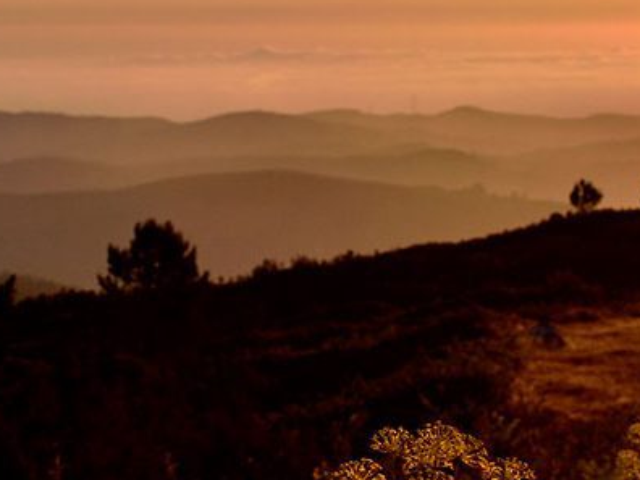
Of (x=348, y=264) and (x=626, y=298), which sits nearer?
(x=626, y=298)

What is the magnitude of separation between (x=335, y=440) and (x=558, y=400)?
9.99m

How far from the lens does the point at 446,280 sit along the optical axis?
136 ft

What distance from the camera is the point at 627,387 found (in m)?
26.0

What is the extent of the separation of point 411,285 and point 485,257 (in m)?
5.02

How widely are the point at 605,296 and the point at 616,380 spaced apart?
1128 centimetres

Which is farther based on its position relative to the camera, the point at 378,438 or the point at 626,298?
the point at 626,298

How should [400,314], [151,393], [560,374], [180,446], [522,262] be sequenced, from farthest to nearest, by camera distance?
[522,262], [400,314], [560,374], [151,393], [180,446]

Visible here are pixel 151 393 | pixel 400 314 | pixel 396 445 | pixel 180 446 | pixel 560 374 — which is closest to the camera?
pixel 396 445

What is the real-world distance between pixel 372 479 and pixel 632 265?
39.1 m

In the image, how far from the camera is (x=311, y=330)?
33817 mm

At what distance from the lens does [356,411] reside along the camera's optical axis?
1943cm

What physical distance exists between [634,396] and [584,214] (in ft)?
104

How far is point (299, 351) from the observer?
3065cm

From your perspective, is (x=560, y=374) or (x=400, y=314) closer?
(x=560, y=374)

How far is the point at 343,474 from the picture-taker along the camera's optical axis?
532cm

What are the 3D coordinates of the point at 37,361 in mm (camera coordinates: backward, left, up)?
(-26389, 6033, -2595)

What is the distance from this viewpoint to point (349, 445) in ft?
50.2

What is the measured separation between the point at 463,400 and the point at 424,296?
1877 cm

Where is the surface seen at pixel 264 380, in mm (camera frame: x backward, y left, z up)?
(-24046, 1084, -2731)

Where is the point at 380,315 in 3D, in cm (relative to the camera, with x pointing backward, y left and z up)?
(-3596, -175, -220)

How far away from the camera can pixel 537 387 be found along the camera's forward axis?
82.1 ft

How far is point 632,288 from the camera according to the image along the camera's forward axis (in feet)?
129
